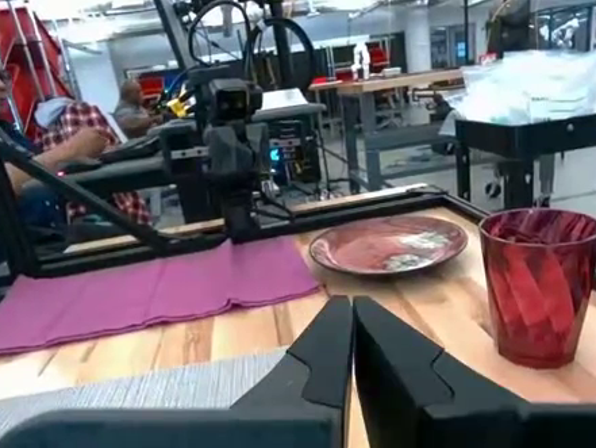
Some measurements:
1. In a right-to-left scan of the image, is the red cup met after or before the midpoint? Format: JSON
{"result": "before"}
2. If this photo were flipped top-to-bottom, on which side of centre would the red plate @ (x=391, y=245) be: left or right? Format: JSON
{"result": "right"}
